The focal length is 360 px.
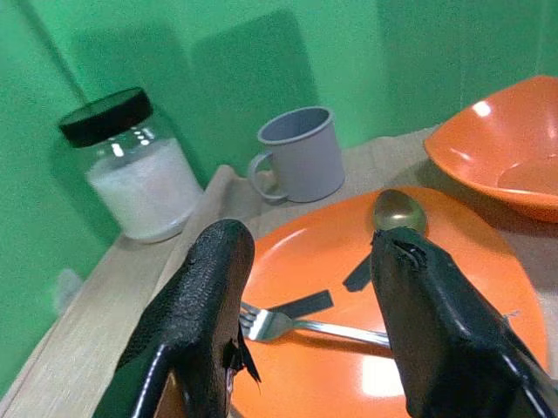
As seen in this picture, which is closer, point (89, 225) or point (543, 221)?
point (543, 221)

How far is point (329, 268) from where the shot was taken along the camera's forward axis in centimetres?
28.9

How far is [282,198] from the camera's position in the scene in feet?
1.310

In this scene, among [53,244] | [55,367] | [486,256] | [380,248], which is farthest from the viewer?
[53,244]

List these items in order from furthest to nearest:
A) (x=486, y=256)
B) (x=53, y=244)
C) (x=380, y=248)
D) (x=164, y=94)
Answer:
(x=164, y=94) → (x=53, y=244) → (x=486, y=256) → (x=380, y=248)

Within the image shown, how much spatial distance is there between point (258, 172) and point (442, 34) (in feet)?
0.842

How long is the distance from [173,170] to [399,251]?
0.358 metres

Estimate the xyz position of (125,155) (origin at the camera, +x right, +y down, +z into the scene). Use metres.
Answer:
(-0.161, -0.057, 0.368)

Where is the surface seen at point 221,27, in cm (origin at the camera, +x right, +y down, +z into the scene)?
(-6.4, -20.1, 38.8)

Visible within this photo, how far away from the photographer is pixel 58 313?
1.166ft

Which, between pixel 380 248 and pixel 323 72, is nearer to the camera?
pixel 380 248

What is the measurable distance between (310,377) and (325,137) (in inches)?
8.83

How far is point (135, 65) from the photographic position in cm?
41.3

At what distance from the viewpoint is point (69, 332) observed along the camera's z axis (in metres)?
0.333

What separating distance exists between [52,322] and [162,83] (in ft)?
0.932

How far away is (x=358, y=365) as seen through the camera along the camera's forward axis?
0.704 feet

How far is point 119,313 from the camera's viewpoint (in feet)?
1.096

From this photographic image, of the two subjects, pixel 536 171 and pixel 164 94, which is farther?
pixel 164 94

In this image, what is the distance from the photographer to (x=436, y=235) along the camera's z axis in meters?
0.277

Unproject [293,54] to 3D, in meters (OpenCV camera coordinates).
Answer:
(0.015, -0.176, 0.399)

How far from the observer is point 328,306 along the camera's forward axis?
0.853ft

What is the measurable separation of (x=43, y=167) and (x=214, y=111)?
0.641ft

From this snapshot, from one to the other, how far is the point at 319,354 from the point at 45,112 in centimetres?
37.5
